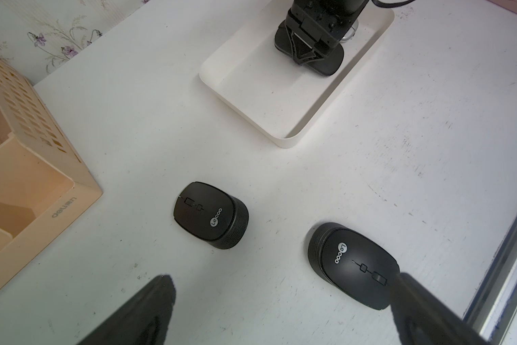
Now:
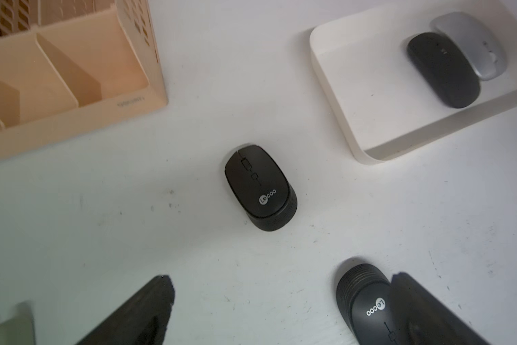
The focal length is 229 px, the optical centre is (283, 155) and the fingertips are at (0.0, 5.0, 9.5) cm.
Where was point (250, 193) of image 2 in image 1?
[200, 223]
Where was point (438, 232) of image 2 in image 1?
[368, 166]
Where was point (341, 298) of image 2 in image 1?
[313, 264]
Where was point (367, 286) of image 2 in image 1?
[327, 239]
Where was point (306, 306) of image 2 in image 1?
[292, 290]
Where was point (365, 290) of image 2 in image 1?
[327, 243]
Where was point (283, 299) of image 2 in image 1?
[271, 297]
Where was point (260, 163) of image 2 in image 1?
[201, 194]
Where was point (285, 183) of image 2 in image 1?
[227, 198]
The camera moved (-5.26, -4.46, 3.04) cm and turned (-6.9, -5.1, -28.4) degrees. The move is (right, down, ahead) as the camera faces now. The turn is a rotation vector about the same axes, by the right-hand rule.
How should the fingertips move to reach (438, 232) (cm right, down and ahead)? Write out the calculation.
In image 1: (368, 166)
Lens distortion: small
Corrected for the turn = (368, 166) rotated by (6.9, 5.1, 28.4) degrees = (381, 185)
Shift in x = 381 − 438 = -57 px
Pixels from centre = 381 − 283 = 98 px
Depth = (focal length × move right − pixels from centre × move ahead) ÷ shift = (229 × (-5.26) − 98 × 3.04) ÷ (-57) = (-1204.54 − 297.92) ÷ (-57) = -1502.46 ÷ (-57) = 26.4 cm
Right of the camera ≈ 18.1 cm
Down from the camera ≈ 8.3 cm
Offset = (right, down, depth) − fingertips = (18.1, 8.3, 26.4) − (0.0, 5.0, 9.5) = (18.1, 3.3, 16.9) cm
Is that point where the fingertips would close? no
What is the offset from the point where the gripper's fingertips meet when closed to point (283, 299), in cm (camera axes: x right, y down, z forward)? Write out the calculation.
In image 1: (271, 297)
Lens distortion: small
Corrected for the turn = (271, 297) rotated by (6.9, 5.1, 28.4) degrees = (236, 245)
Shift in y = 245 − 299 = -54 px
Pixels from centre = 245 − 155 = 90 px
Depth = (focal length × move down − pixels from centre × move ahead) ÷ shift = (229 × (-4.46) − 90 × 3.04) ÷ (-54) = (-1021.34 − 273.6) ÷ (-54) = -1294.94 ÷ (-54) = 24.0 cm
Right of the camera ≈ 0.1 cm
Down from the camera ≈ 14.3 cm
Offset = (right, down, depth) − fingertips = (0.1, 14.3, 24.0) − (0.0, 5.0, 9.5) = (0.1, 9.3, 14.5) cm
Is that point where the fingertips would close? no
